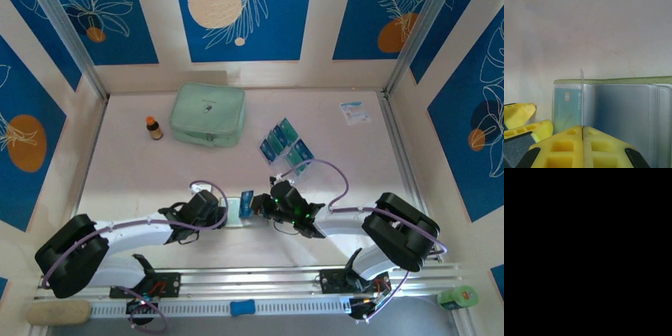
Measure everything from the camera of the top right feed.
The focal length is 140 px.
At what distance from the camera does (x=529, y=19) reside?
11.54 inches

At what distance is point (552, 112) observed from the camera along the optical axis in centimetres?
19.5

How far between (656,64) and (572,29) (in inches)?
4.76

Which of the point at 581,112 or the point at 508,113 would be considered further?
the point at 508,113

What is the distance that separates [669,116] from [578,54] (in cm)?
11.7

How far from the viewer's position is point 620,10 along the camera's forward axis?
0.431 feet

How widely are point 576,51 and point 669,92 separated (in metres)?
0.115

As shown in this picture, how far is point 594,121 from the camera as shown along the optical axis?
0.141 meters

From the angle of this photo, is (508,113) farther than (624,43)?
Yes

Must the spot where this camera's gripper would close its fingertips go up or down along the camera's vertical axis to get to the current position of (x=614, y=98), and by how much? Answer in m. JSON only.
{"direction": "up", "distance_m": 0.020}

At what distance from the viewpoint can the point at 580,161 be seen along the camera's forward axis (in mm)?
56

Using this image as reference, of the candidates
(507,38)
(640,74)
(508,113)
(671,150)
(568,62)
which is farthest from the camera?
(507,38)

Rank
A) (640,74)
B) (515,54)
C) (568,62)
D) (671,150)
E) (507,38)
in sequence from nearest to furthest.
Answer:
(671,150) < (640,74) < (568,62) < (515,54) < (507,38)

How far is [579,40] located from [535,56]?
4.98 inches

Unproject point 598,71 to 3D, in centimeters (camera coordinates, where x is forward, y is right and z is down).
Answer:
(14.7, 1.1, -1.3)

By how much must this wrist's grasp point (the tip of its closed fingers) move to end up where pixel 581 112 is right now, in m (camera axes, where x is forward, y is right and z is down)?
(0.053, -0.003, -0.003)

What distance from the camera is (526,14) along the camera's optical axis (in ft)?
1.007

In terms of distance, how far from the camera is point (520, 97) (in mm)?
304

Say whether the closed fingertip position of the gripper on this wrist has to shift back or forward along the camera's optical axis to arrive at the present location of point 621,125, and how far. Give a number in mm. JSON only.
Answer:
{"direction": "forward", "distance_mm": 29}

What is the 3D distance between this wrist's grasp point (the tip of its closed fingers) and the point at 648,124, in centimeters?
5.2

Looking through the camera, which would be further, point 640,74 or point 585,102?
point 585,102

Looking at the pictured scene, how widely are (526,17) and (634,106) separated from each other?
0.313 meters

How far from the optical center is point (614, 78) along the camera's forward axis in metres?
0.132

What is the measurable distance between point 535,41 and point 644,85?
0.750 feet

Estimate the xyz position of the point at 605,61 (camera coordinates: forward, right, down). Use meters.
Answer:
(0.141, 0.018, -0.023)

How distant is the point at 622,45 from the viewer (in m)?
0.128

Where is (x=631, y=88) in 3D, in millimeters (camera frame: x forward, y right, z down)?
(120, 37, 3)
